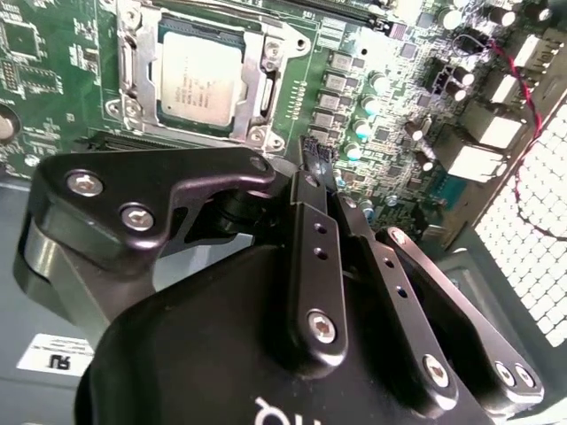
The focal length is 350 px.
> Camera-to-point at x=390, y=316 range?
about 8.1 cm
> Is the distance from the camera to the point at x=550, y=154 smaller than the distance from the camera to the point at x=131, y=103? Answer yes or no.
yes
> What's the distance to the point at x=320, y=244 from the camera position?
about 9.3 cm
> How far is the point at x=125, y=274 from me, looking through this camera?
about 7.3 cm
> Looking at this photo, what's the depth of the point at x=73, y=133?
about 20.6 cm
